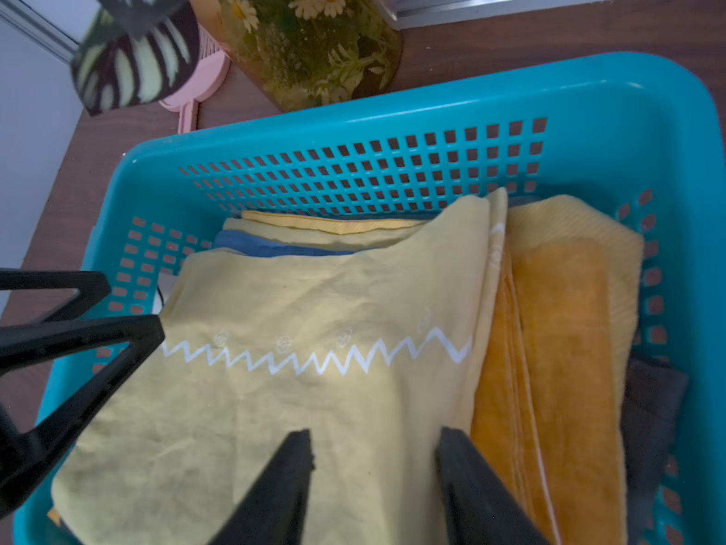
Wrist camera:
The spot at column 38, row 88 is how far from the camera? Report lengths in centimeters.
About 46.9 centimeters
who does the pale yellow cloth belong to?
i can't tell who owns it from the photo.
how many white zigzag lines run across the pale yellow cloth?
just one
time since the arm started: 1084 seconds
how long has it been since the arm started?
it's been 1084 seconds since the arm started.
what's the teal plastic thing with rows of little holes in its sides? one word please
basket
